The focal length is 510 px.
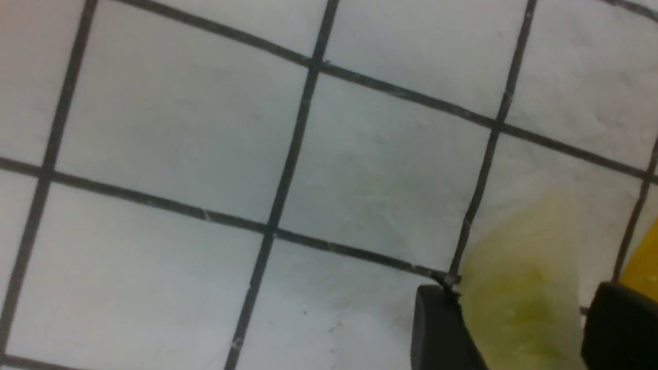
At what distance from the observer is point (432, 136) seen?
129mm

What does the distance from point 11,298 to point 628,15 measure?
166 millimetres

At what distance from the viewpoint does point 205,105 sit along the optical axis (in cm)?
11.5

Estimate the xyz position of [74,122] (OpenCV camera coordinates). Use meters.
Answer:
(-0.054, -0.013, 0.109)

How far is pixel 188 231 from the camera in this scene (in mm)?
116

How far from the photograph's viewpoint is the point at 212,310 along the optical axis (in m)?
0.119

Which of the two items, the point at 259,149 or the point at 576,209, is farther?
the point at 576,209

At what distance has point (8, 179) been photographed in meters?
0.106

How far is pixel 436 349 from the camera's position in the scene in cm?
9.0

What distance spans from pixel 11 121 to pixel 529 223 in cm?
12.5

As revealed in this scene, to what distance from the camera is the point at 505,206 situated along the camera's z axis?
5.35 inches

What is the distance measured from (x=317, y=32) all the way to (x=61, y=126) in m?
0.059

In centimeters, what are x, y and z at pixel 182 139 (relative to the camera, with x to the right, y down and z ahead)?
(-3.3, -1.0, 11.4)

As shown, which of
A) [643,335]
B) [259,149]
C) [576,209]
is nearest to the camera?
[643,335]

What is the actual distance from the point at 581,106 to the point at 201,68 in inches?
3.88

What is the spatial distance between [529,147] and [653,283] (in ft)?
0.158

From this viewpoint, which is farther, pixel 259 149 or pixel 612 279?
pixel 612 279

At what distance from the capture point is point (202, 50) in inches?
4.48

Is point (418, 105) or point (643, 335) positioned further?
point (418, 105)

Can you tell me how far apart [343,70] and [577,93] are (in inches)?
2.53

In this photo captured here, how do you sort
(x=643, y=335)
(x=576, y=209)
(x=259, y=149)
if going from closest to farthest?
1. (x=643, y=335)
2. (x=259, y=149)
3. (x=576, y=209)

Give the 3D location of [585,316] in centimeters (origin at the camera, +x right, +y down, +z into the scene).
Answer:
(5.6, 2.9, 11.2)

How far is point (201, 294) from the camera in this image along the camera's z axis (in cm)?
11.8
